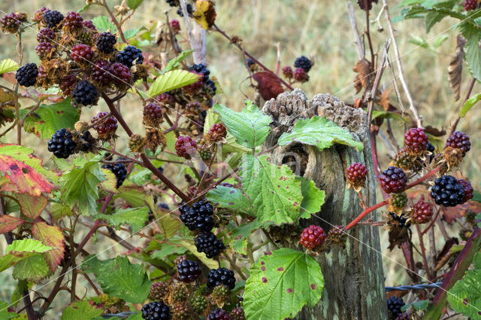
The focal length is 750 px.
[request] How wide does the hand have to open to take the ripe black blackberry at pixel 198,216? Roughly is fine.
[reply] 2 centimetres
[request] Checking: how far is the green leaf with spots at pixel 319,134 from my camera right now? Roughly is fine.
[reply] 44 centimetres
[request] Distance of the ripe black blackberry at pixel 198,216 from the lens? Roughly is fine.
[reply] 46 centimetres
